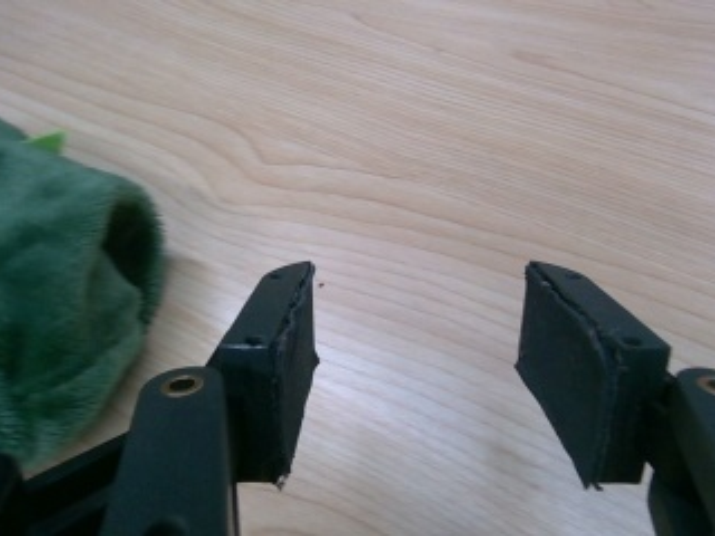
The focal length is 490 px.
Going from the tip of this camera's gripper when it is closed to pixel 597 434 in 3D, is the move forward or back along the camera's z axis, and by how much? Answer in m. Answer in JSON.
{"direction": "back", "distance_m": 0.039}

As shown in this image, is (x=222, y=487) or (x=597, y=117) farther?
(x=597, y=117)

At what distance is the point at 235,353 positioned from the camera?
2.87 inches

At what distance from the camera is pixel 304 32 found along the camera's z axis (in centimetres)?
25.9

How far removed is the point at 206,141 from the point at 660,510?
21.3cm

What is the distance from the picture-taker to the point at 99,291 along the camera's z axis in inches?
5.97

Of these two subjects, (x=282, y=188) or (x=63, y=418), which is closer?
(x=63, y=418)

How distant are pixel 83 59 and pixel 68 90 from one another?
2.7 cm

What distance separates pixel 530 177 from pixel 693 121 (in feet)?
0.236

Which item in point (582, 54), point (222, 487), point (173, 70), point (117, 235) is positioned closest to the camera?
point (222, 487)

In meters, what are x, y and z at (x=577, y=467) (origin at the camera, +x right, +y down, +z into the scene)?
(0.037, 0.033, 0.079)

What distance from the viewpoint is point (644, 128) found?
189 millimetres

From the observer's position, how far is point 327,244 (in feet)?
0.597

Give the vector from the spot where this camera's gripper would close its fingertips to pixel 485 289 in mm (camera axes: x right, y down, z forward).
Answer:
(30, 1, 50)

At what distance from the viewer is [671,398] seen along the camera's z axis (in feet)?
0.219

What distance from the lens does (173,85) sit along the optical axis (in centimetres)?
25.1

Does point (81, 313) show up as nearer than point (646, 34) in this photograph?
Yes

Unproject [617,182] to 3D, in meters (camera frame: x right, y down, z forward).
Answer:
(0.098, -0.032, 0.177)

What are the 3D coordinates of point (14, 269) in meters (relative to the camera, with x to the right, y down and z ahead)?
(-0.098, 0.000, 0.142)

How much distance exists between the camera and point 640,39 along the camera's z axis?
8.59 inches

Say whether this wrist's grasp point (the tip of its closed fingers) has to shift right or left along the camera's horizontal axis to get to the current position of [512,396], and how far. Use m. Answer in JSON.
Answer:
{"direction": "right", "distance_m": 0.033}

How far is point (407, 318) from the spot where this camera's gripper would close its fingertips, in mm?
50

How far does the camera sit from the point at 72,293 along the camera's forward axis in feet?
0.468

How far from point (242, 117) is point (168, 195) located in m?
0.052

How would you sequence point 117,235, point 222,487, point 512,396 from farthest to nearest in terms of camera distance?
1. point 117,235
2. point 512,396
3. point 222,487

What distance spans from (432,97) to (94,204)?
0.473 ft

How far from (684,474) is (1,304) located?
166 millimetres
